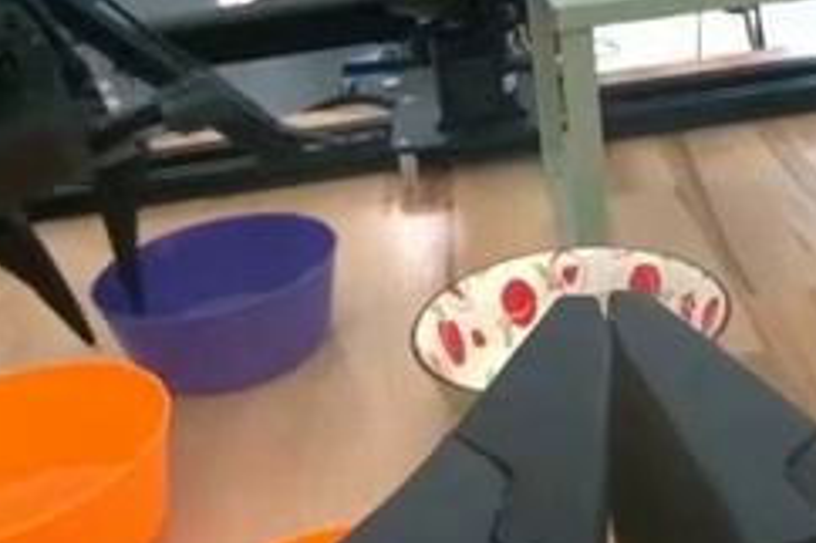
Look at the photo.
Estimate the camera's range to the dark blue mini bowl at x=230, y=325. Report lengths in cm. 48.4cm.
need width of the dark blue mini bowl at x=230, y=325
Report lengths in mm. 98mm.
